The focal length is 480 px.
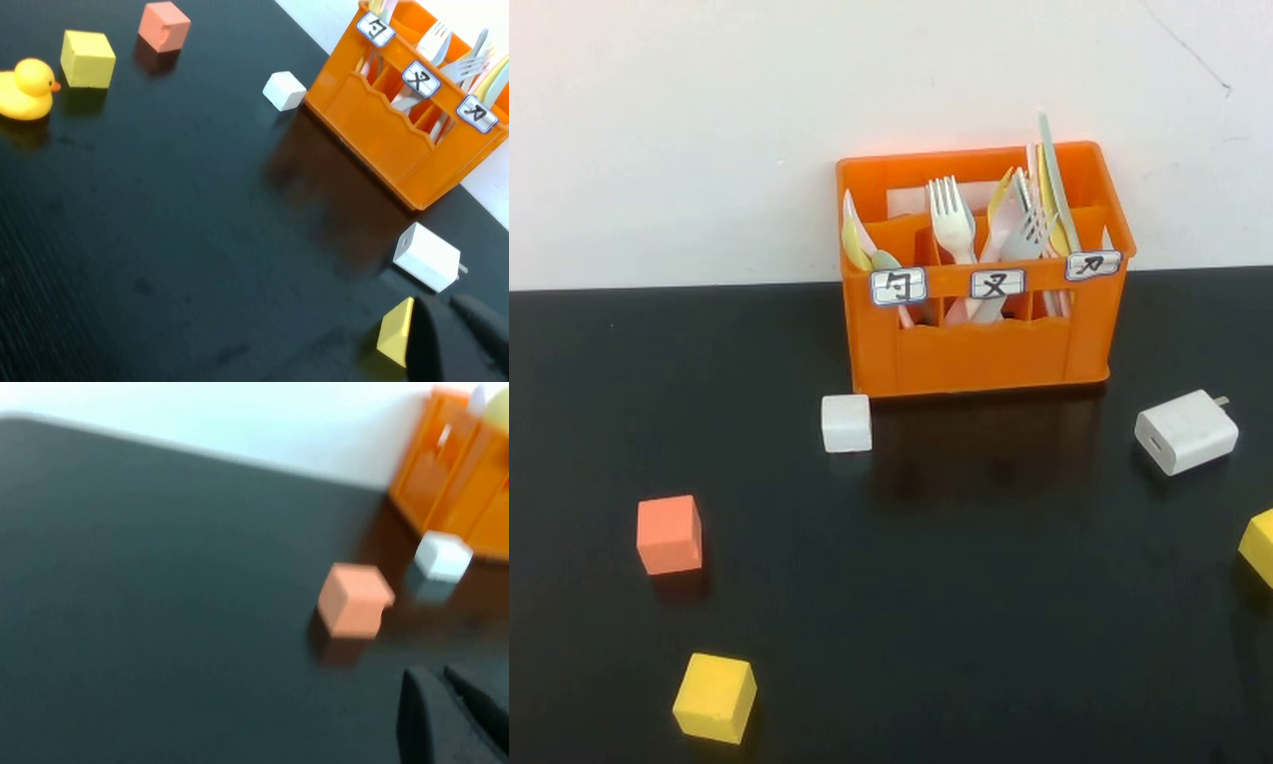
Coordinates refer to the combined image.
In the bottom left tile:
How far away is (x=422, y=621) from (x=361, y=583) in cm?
8.2

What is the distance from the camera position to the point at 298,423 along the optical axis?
565 millimetres

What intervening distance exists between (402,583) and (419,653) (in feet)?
0.312

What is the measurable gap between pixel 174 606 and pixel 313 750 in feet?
0.440

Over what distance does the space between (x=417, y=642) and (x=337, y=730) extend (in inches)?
5.01

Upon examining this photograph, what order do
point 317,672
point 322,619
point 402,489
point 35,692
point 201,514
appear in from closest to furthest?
point 35,692 < point 317,672 < point 322,619 < point 201,514 < point 402,489

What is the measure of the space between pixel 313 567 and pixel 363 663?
0.376ft

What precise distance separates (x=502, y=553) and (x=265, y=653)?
34.5 centimetres

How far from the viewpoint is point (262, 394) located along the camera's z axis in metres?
0.544

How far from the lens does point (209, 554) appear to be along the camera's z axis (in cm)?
39.8

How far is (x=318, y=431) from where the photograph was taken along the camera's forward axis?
0.573 m

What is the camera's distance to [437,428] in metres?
0.540

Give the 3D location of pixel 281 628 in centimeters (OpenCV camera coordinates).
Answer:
(2.2, 3.5, 34.4)

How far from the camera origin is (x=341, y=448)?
588mm

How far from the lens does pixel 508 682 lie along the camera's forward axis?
1.180ft

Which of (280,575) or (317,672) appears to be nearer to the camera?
(317,672)

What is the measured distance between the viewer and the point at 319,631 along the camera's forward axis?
351 millimetres

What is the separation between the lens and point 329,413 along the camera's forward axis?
56.2cm

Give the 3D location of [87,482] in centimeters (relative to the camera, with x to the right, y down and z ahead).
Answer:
(-15.1, -9.0, 44.7)

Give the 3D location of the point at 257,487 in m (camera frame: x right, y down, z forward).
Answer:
(0.007, -0.103, 0.535)

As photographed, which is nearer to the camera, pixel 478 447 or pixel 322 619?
pixel 322 619

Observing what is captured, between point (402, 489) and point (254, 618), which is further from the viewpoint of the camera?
point (402, 489)

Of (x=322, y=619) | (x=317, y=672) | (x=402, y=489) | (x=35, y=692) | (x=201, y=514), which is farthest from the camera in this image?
(x=402, y=489)
